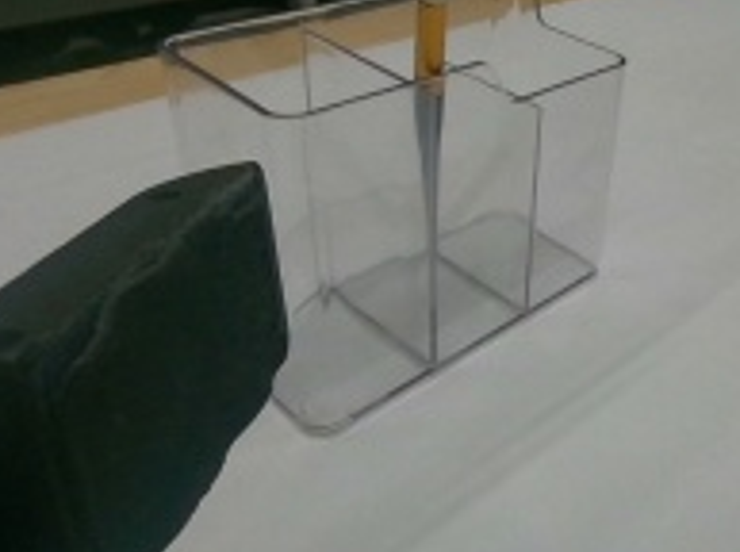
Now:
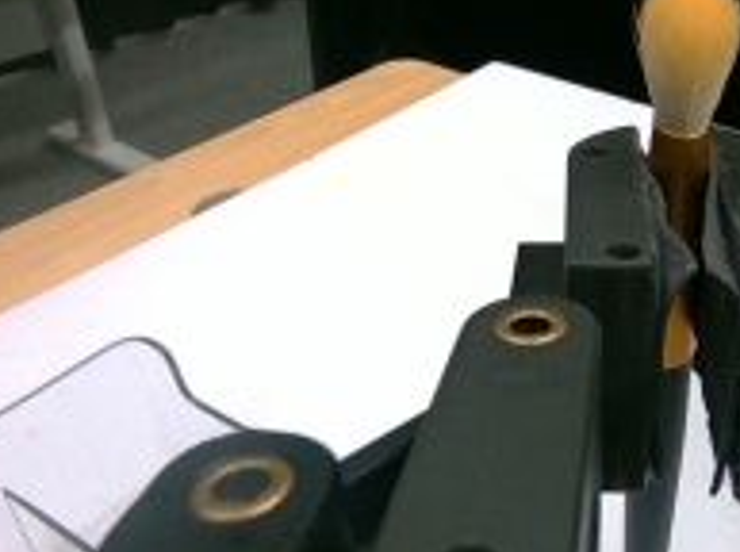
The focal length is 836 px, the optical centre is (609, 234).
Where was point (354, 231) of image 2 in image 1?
hidden
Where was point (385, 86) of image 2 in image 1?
out of view
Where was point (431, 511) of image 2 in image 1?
on the gripper
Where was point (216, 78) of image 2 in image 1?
hidden
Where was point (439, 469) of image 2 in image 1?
on the gripper
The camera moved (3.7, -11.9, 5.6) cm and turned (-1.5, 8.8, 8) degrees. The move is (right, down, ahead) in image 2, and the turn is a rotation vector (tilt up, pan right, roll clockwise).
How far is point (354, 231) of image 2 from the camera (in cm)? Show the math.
Match in image 1: hidden, so can't triangulate
Depth by eye ≈ 45.6 cm
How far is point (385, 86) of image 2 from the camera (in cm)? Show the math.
Match in image 1: out of view, so can't triangulate
Depth by eye ≈ 65.6 cm
